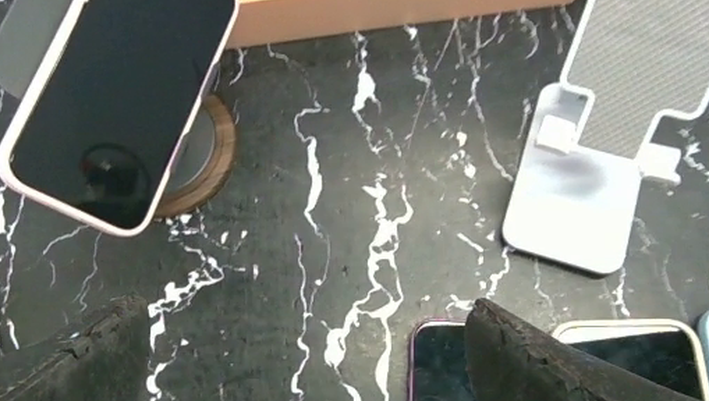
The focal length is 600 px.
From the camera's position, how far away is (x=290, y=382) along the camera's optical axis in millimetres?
320

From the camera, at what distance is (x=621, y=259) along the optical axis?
0.33 metres

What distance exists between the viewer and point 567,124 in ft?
1.01

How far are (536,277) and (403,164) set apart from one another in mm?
101

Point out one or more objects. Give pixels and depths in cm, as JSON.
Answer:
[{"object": "round wooden-based phone stand", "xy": [197, 170], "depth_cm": 35.8}]

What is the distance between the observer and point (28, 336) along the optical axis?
0.33m

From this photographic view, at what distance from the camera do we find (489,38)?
40.0cm

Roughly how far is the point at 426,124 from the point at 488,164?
0.04m

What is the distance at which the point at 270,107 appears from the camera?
1.262 feet

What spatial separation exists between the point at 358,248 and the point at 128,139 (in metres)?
0.14

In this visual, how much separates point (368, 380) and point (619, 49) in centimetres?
20.3

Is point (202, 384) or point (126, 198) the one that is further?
point (202, 384)

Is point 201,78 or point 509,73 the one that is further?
point 509,73

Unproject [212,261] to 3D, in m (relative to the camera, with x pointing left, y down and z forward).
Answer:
(0.083, 0.036, 0.347)

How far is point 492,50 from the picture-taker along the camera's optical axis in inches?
15.61

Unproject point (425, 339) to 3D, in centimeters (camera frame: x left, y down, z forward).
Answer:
(-3.7, 7.4, 32.0)

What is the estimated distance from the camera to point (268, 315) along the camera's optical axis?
334 millimetres

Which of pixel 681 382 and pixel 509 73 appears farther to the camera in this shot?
pixel 509 73
